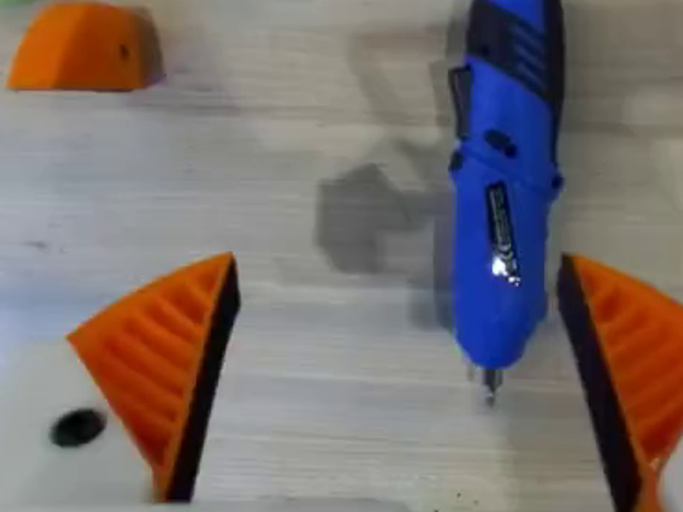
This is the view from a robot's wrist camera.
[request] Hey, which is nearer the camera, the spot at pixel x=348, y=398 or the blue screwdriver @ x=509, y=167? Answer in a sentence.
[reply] Pretty sure it's the blue screwdriver @ x=509, y=167.
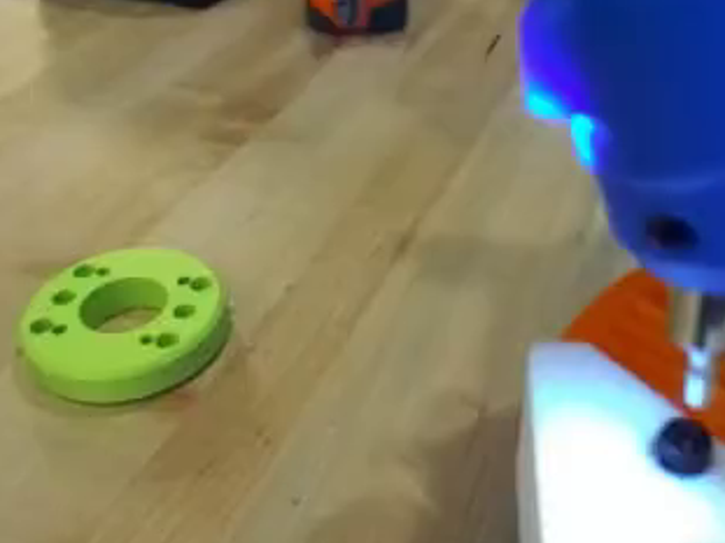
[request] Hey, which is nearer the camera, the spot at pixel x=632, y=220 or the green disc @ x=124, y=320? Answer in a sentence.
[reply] Pretty sure it's the spot at pixel x=632, y=220.
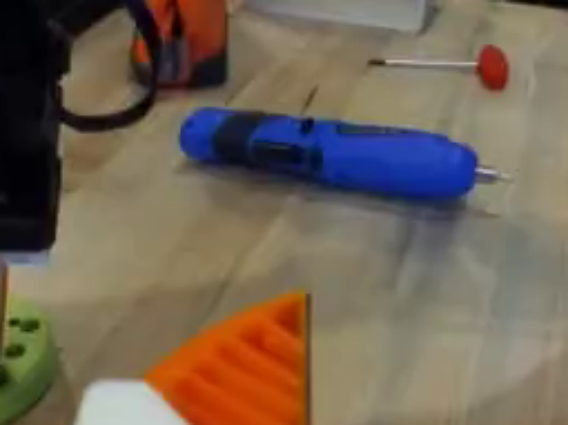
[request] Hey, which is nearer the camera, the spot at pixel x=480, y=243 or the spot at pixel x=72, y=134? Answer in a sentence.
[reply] Pretty sure it's the spot at pixel x=480, y=243.
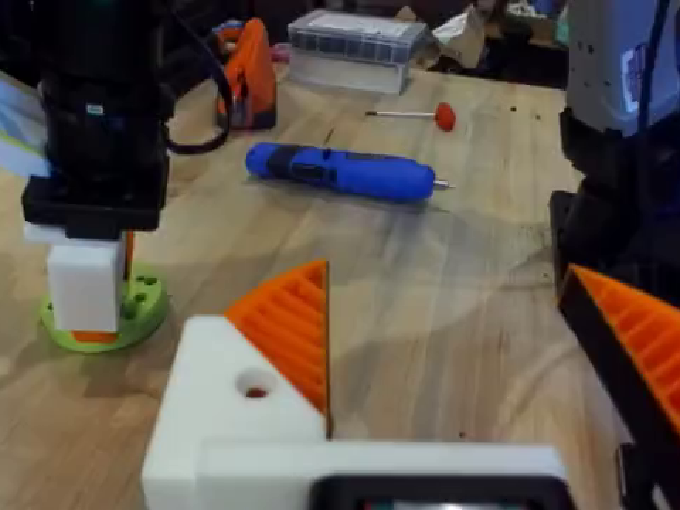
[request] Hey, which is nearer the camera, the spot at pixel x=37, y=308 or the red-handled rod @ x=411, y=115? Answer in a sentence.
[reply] Pretty sure it's the spot at pixel x=37, y=308.
